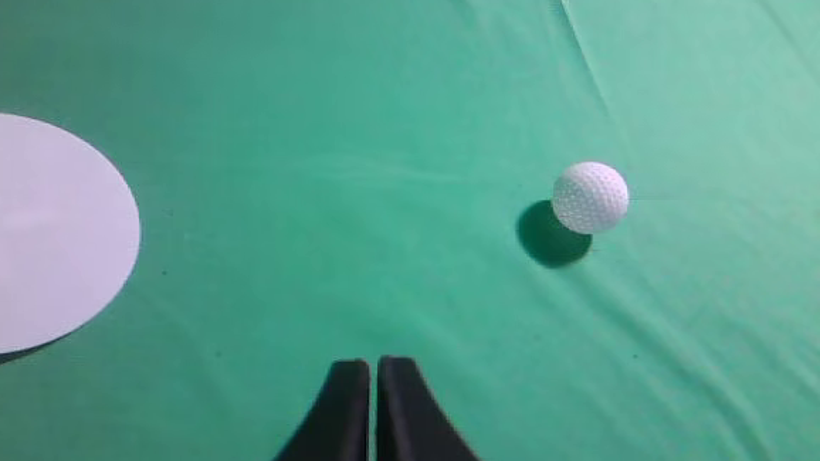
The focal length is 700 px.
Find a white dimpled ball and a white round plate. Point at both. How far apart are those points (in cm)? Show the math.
White dimpled ball: at (590, 196), depth ≈ 36.7 cm
White round plate: at (27, 217), depth ≈ 30.4 cm
Difference in the image plane ≈ 26.5 cm
Depth difference = 36.7 - 30.4 = 6.3 cm
Distance = √(difference in the image plane² + depth difference²) = √(26.5² + 6.3²) = 27.2 cm
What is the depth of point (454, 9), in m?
0.490
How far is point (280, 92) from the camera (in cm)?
39.8
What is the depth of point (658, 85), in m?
0.498
